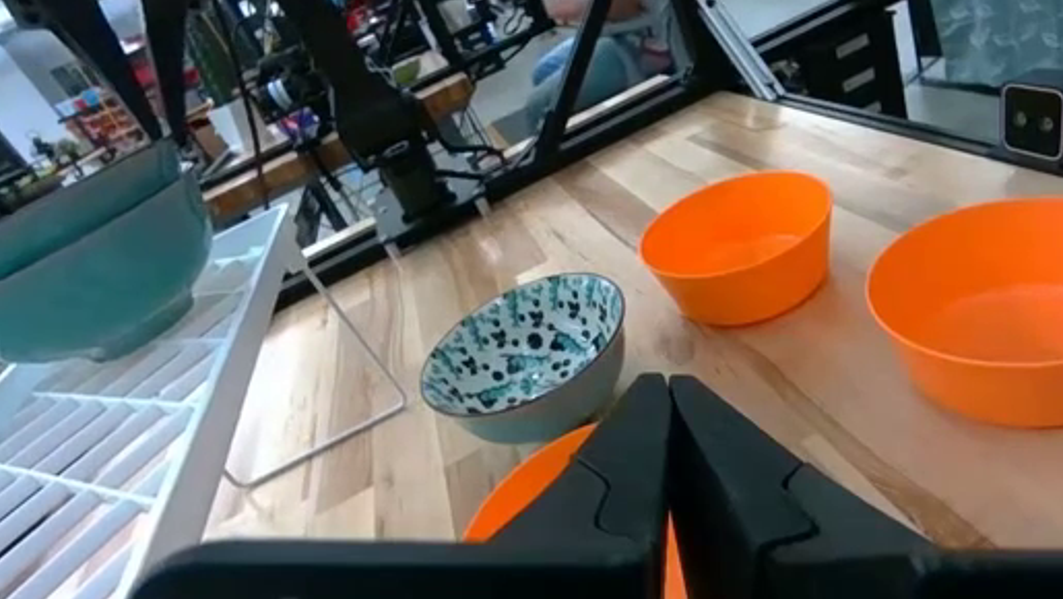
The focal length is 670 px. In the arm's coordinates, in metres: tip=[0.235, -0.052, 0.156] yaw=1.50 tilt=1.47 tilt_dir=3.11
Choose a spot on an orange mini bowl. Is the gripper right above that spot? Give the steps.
Orange mini bowl: pixel (1035, 290)
Where the gripper would land: below the picture
Gap right in the picture ≈ 0.152 m
Gap up in the picture ≈ 0.203 m
Picture right, in the arm's axes = (cos(yaw), sin(yaw)) = (cos(1.50), sin(1.50)) = (0.071, 0.997)
Picture up, in the arm's axes = (-sin(yaw), cos(yaw)) = (-0.997, 0.071)
Move = gap right · picture right + gap up · picture up = 0.152 · (0.071, 0.997) + 0.203 · (-0.997, 0.071) = (-0.192, 0.166) m
Goal = tip + move = (0.235, -0.052) + (-0.192, 0.166) = (0.043, 0.114) m
Distance to move = √((-0.192)² + 0.166²) = 0.254 m
Lined up (within 0.02 m)? 0.254 ≥ 0.02, so no
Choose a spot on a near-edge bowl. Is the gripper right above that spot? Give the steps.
Near-edge bowl: pixel (100, 298)
Where the gripper would land: below the picture
Gap right in the picture ≈ -0.215 m
Gap up in the picture ≈ 0.141 m
Picture right, in the arm's axes = (cos(yaw), sin(yaw)) = (cos(1.50), sin(1.50)) = (0.071, 0.997)
Picture up, in the arm's axes = (-sin(yaw), cos(yaw)) = (-0.997, 0.071)
Move = gap right · picture right + gap up · picture up = -0.215 · (0.071, 0.997) + 0.141 · (-0.997, 0.071) = (-0.156, -0.204) m
Goal = tip + move = (0.235, -0.052) + (-0.156, -0.204) = (0.079, -0.256) m
Distance to move = √((-0.156)² + (-0.204)²) = 0.257 m
Lined up (within 0.02 m)? 0.257 ≥ 0.02, so no
